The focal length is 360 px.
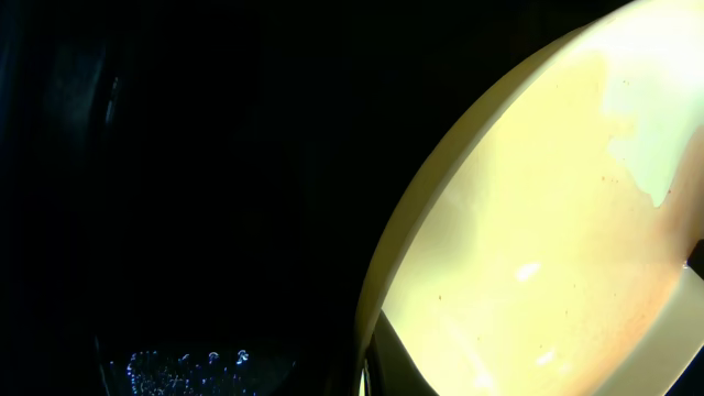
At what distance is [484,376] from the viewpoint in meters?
0.132

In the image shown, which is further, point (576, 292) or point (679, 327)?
point (679, 327)

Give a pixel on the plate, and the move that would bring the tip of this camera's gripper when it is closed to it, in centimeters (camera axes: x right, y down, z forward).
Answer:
(528, 221), offset (5.6, -2.6, 1.8)

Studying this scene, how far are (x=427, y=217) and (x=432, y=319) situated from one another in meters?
0.037

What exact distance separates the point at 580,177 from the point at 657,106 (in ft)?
0.116

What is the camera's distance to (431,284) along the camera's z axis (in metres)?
0.108

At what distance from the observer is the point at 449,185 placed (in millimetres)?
97

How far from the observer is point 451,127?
0.311 feet

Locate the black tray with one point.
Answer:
(221,165)

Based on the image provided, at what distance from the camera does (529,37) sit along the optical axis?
0.321 ft

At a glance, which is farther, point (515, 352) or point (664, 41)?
point (515, 352)

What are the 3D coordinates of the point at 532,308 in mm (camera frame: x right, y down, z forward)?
(65, 40, 129)

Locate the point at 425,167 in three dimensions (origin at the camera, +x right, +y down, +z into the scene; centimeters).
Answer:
(1.9, -0.8, 9.7)

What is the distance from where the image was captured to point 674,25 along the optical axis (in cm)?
10.6

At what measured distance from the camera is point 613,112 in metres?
0.111

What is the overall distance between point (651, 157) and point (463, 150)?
8.2cm

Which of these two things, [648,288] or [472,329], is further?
[648,288]

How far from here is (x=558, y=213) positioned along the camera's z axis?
117 millimetres

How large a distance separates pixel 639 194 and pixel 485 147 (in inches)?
3.03
